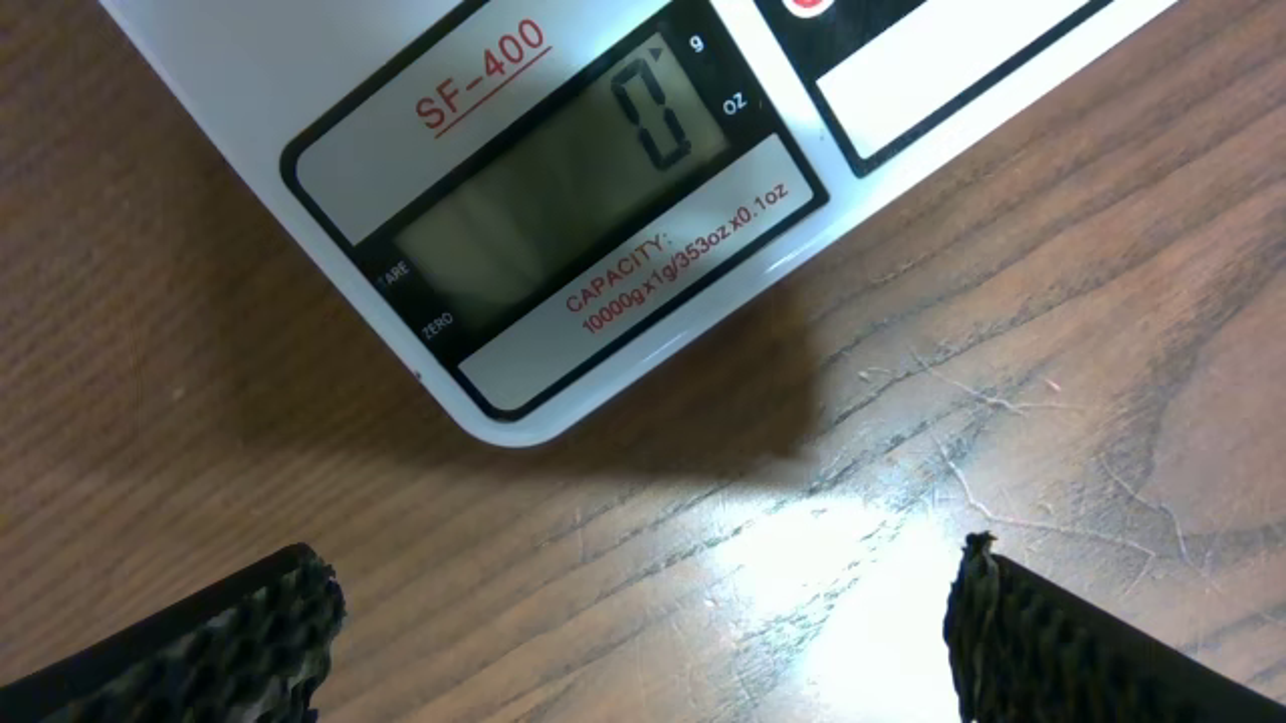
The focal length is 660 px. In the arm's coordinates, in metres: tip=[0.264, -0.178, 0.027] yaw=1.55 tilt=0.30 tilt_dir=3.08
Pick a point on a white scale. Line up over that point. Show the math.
White scale: pixel (551, 169)
Spot straight below the gripper: (640, 499)
Offset right in the picture ≈ -0.014 m
Offset up in the picture ≈ 0.062 m
Picture right, in the arm's axes = (cos(yaw), sin(yaw)) = (cos(1.55), sin(1.55)) = (0.021, 1.000)
Picture up, in the arm's axes = (-sin(yaw), cos(yaw)) = (-1.000, 0.021)
Move = offset right * picture right + offset up * picture up = -0.014 * (0.021, 1.000) + 0.062 * (-1.000, 0.021) = (-0.062, -0.013) m
Goal = tip + move = (0.264, -0.178) + (-0.062, -0.013) = (0.202, -0.191) m
Distance to move = sqrt((-0.062)^2 + (-0.013)^2) = 0.063 m
Lined up before the move (within 0.02 m)? 0.063 >= 0.02, so no
